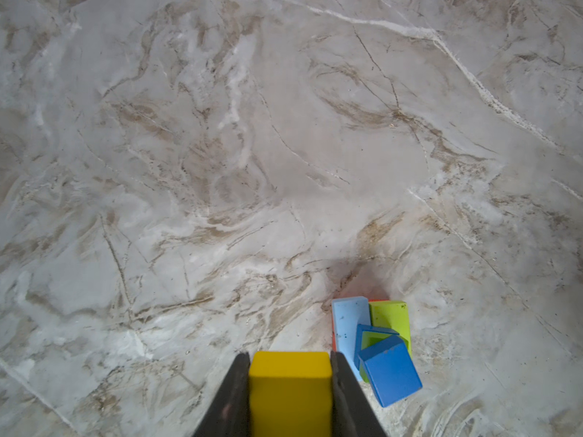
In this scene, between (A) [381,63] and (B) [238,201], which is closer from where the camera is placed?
(B) [238,201]

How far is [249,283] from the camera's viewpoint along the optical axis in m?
0.25

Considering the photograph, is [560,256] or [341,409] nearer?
[341,409]

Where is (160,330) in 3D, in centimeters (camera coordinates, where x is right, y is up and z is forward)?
(-13.0, -10.3, 24.0)

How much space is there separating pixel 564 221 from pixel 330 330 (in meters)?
0.27

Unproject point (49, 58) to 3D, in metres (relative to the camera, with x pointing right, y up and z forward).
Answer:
(-0.260, 0.161, 0.275)

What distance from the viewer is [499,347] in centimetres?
24.3

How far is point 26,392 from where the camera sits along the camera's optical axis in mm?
231

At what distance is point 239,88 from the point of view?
275 millimetres

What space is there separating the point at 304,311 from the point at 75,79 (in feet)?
1.10

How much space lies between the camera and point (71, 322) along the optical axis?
240 millimetres

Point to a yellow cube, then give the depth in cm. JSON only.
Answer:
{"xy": [289, 394], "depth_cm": 7.9}

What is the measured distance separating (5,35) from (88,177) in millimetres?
176

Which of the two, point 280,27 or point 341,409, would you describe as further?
point 280,27

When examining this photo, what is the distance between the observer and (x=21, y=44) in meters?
0.28

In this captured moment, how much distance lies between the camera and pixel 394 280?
0.821ft

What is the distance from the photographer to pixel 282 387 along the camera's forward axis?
0.08 meters

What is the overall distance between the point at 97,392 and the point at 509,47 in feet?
1.82
